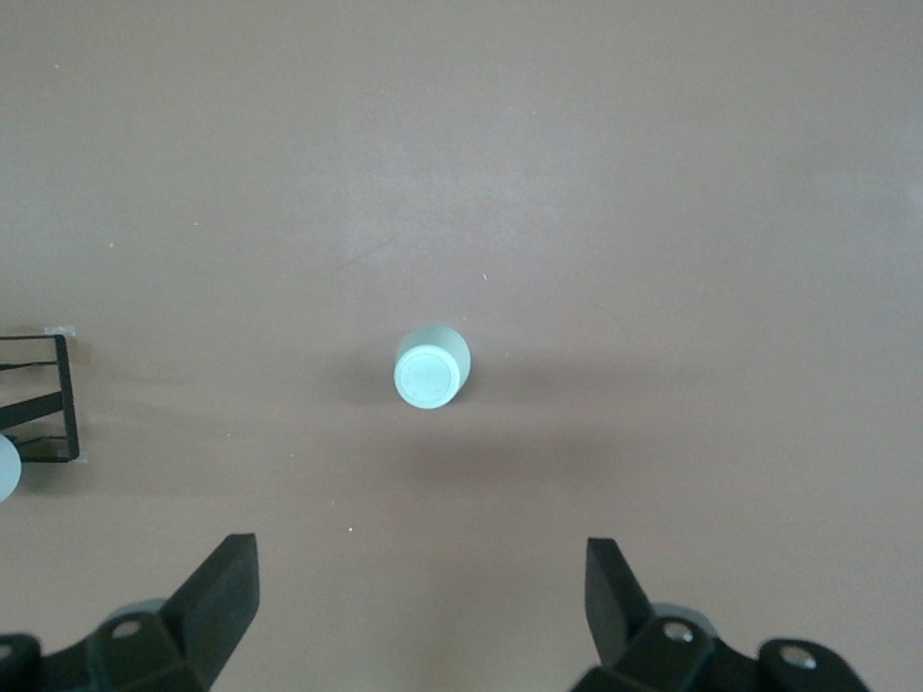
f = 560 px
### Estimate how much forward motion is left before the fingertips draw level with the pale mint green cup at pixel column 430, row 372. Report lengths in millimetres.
317

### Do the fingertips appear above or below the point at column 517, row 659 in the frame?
above

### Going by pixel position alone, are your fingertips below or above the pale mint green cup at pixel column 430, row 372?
below

